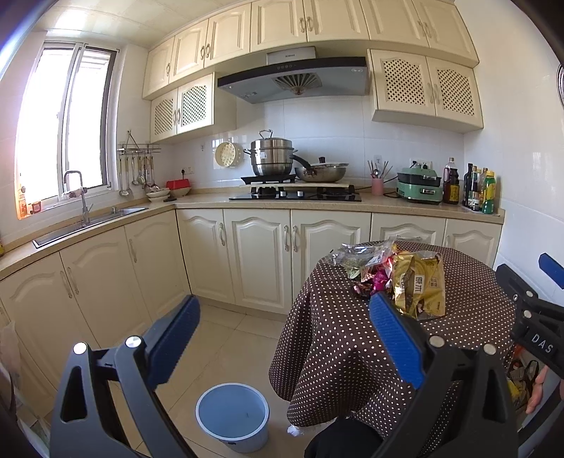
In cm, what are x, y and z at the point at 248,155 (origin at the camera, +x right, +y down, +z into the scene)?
(-29.4, -65.5, 168.7)

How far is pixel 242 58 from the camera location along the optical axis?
1.081 metres

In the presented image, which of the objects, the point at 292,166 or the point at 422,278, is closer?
the point at 422,278

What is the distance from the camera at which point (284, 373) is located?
0.566 metres

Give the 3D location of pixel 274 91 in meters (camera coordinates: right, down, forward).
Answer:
(-0.069, -1.027, 1.297)

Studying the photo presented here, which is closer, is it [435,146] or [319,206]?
[319,206]

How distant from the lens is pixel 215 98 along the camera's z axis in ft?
4.386

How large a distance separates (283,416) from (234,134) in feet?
6.411

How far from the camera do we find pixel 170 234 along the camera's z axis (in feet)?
4.371

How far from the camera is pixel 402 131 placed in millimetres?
1264

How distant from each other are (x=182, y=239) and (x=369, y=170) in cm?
141.6

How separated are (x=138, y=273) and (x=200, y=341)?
0.564 metres

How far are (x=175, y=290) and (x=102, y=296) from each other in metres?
0.605

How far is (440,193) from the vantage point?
3.133ft

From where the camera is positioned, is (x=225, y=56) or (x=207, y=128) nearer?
(x=225, y=56)

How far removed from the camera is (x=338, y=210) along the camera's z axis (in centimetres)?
103.4

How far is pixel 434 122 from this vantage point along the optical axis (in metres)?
1.037
